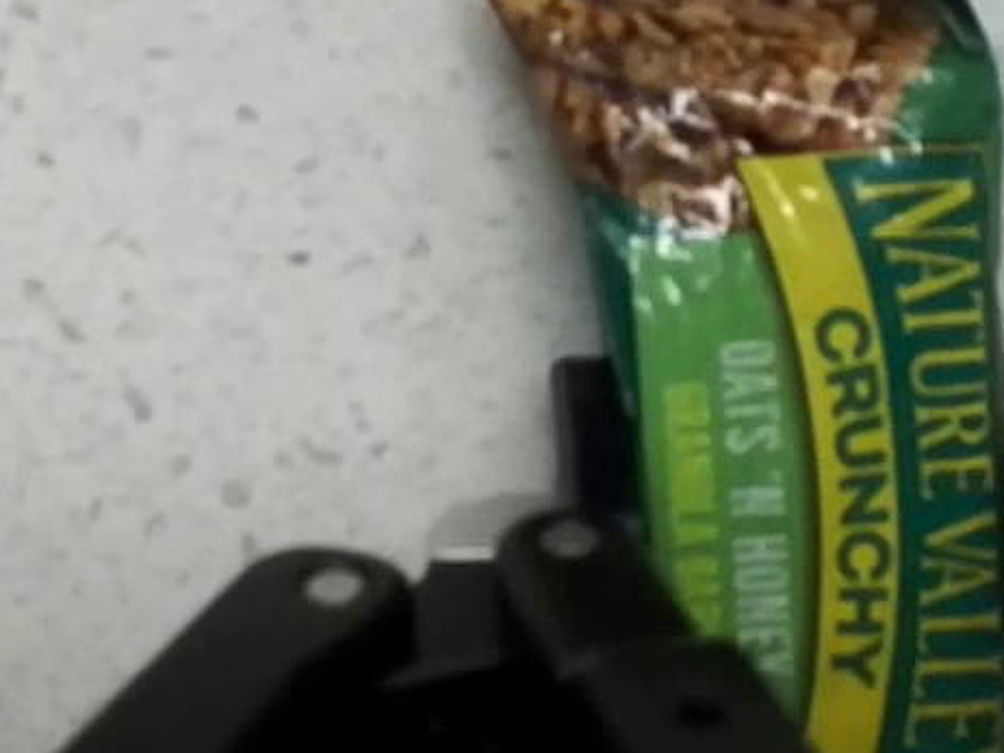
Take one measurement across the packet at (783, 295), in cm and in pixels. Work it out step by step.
Physical span: about 3.7 cm
Endpoints: (607, 333), (995, 250)
Apparent span = sqrt((995 - 607)^2 + (333 - 250)^2) = 397 px
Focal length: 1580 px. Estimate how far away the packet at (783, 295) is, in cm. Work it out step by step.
Distance from the camera = focal length * physical span / apparent span = 1580 * 3.7 / 397 = 14.7 cm
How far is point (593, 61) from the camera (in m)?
0.15
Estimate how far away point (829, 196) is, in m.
0.15
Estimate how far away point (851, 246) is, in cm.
14.7
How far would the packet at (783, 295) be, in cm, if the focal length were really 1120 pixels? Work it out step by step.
Distance from the camera = focal length * physical span / apparent span = 1120 * 3.7 / 397 = 10.4 cm
